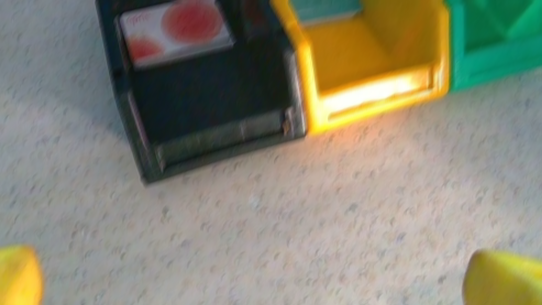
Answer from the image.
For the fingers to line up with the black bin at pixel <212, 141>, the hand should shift 0.027 meters left.
